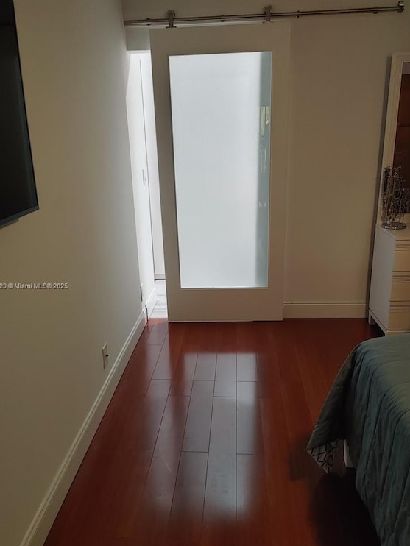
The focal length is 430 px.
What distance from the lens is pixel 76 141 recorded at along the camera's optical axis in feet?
6.84

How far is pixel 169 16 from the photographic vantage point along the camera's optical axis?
3.04 m

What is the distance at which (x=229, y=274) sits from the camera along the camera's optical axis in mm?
3494

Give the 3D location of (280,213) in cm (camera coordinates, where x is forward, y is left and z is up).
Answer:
(328, -57, 44)

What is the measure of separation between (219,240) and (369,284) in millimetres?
1248

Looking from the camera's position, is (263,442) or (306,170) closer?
(263,442)

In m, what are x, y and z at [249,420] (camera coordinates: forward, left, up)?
(2.27, -0.23, -0.78)

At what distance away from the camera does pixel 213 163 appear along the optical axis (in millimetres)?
3279

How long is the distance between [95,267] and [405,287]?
206 centimetres

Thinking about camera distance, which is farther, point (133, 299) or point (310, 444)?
point (133, 299)

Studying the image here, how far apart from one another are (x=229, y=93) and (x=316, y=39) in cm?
68

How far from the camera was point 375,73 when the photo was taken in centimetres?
306

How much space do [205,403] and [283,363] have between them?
2.18 ft

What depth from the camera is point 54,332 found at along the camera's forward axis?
5.87 ft

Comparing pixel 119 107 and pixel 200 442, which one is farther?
pixel 119 107

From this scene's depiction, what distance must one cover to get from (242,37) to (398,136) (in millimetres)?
1292

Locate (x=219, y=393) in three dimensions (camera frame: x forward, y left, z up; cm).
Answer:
(253, -9, -71)

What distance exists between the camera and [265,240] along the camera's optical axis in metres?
3.40

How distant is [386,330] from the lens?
3061 millimetres

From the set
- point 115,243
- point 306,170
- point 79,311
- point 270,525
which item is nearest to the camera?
point 270,525

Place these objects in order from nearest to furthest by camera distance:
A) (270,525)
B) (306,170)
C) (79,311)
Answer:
(270,525)
(79,311)
(306,170)

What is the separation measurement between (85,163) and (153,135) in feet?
7.34

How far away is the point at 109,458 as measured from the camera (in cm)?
203
